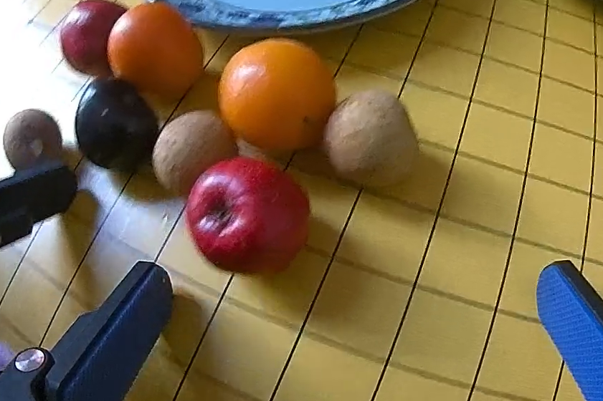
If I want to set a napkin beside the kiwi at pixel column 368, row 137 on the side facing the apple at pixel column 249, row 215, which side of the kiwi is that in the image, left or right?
Left.

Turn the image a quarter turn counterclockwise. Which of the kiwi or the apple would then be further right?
The apple.

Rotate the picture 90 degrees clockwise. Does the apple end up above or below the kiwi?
Above.

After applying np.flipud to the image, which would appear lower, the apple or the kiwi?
The kiwi.

